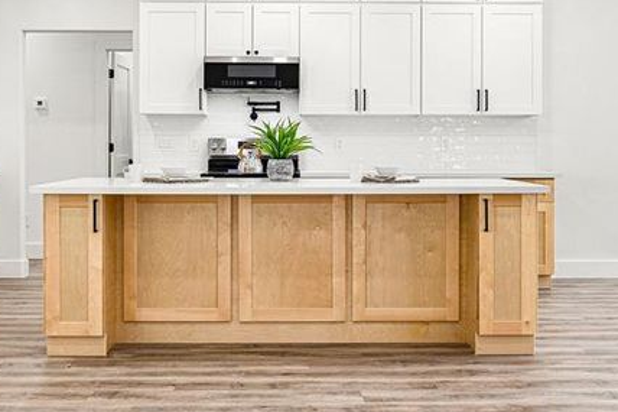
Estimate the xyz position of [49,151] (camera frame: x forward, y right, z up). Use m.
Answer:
(7.99, -2.57, 0.55)

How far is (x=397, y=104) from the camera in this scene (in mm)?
6467

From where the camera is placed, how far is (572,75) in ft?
22.3

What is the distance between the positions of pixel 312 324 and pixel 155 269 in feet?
2.88

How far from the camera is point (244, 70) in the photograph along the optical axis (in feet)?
20.5

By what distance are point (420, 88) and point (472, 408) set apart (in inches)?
141

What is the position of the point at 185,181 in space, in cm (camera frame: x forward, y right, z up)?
(437, -67, 14)

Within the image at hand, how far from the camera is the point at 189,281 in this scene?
14.1 feet

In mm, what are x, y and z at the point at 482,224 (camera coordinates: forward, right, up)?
(4054, 867, -90)

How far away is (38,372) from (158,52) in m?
3.17

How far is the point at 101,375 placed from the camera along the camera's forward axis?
380cm

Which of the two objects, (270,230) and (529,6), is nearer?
(270,230)

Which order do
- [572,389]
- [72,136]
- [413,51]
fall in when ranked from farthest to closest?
[72,136], [413,51], [572,389]

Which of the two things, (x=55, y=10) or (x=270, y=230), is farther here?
(x=55, y=10)

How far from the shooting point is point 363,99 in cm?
644

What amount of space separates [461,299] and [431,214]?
1.57 ft

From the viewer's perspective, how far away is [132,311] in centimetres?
431

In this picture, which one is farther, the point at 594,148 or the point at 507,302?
the point at 594,148

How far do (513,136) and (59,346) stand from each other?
165 inches

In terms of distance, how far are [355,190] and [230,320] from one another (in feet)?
3.22

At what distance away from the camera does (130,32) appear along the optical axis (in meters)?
7.22

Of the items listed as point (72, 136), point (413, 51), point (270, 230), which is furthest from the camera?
point (72, 136)

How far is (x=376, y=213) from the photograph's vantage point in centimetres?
428
